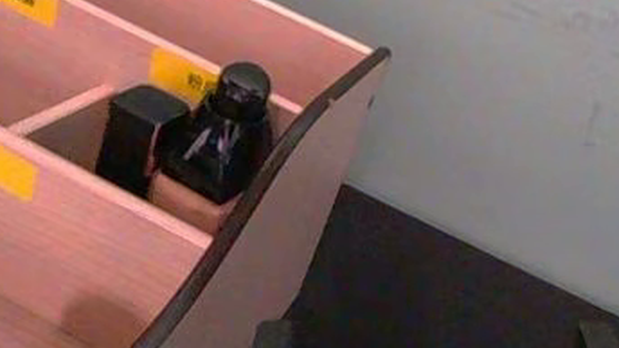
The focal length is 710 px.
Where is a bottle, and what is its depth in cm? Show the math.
Pixel: (216, 154)
Edge pixels: (192, 188), (269, 77)
Size in pixels = √((269 − 192)² + (188 − 77)²) = 135 px
True size ≈ 4.2 cm
Depth = focal length × true size / size in pixels = 710 × 4.2 / 135 = 22.1 cm
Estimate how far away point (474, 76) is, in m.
0.417
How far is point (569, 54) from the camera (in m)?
0.397
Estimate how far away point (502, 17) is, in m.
0.400
